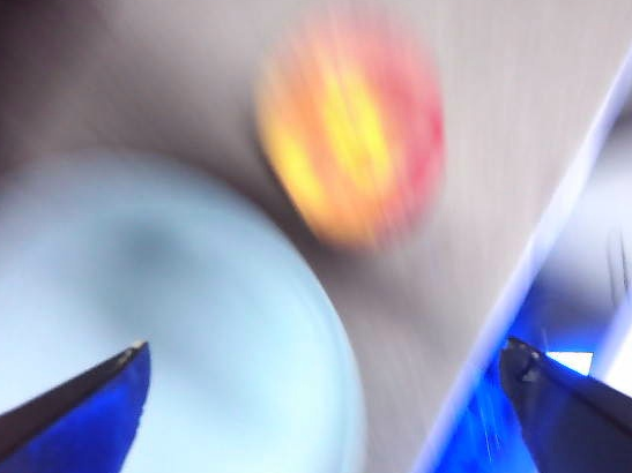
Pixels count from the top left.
What distance is pixel (x=155, y=124) from the camera at? A rough figure will do. Tell me briefly. Answer: By my estimate, pixel (x=155, y=124) is 290 millimetres from the camera.
What's the distance to pixel (x=23, y=427) from the camera position? A rough figure will do. Answer in a sentence. Answer: From where the picture was taken, pixel (x=23, y=427) is about 72 millimetres away.
Check whether the distance from the camera to pixel (x=155, y=25) exceeds 500 millimetres. Write 1 for yes and 0 for no. Answer: 0
Quick one: pixel (x=511, y=301) or pixel (x=216, y=5), which is farther out from the camera? Answer in a sentence. Answer: Between pixel (x=216, y=5) and pixel (x=511, y=301), the one lying at greater depth is pixel (x=216, y=5).
How far away from the viewer does pixel (x=551, y=109) sit? A rough figure will do. Tell me briefly. Answer: The scene depth at pixel (x=551, y=109) is 264 millimetres.
